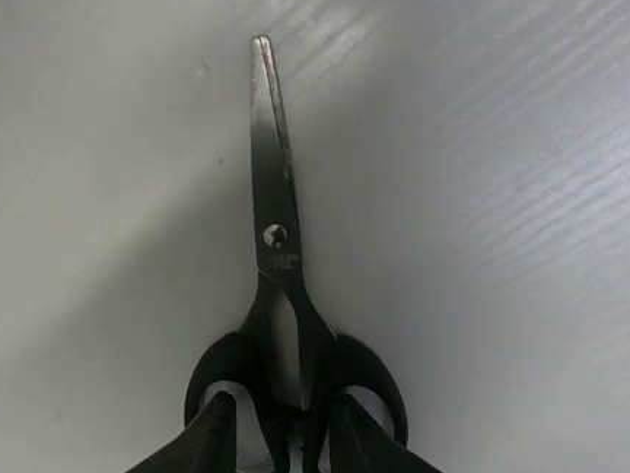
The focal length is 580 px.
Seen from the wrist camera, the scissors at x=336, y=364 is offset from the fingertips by 0.013 m right.
